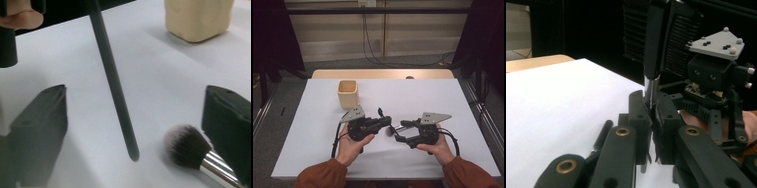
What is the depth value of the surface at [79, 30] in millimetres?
It's roughly 444 millimetres from the lens.
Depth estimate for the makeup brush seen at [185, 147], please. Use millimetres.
Its depth is about 172 millimetres.
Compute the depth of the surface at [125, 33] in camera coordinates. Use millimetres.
It's about 396 millimetres away.
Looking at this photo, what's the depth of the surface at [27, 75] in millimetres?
Somewhere near 336 millimetres.
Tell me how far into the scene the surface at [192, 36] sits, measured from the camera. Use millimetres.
Close to 321 millimetres.
